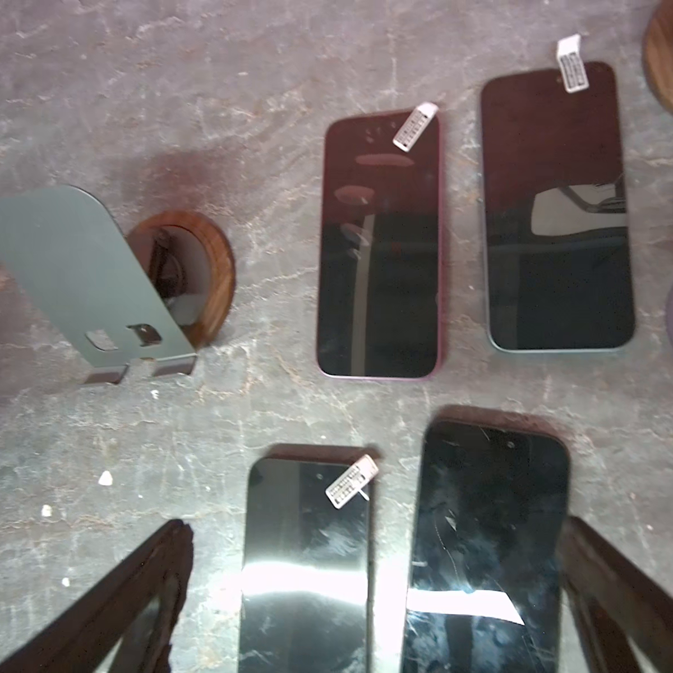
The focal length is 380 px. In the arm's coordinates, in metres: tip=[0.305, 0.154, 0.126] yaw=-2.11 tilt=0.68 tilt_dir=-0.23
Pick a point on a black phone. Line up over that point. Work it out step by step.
Black phone: at (484, 587)
Where the gripper would land: (415, 463)
Gap right in the image: about 0.034 m
Gap up in the image: about -0.054 m
Image right, in the arm's axes = (cos(yaw), sin(yaw)) = (cos(-2.11), sin(-2.11)) = (-0.513, -0.858)
Image up, in the arm's axes = (-sin(yaw), cos(yaw)) = (0.858, -0.513)
Move = gap right * image right + gap up * image up = 0.034 * (-0.513, -0.858) + (-0.054) * (0.858, -0.513) = (-0.064, -0.001) m
Goal = tip + move = (0.305, 0.154) + (-0.064, -0.001) = (0.241, 0.153) m
Length of the move = sqrt((-0.064)^2 + (-0.001)^2) = 0.064 m
Lined up to begin with (within 0.02 m)? 0.064 >= 0.02, so no
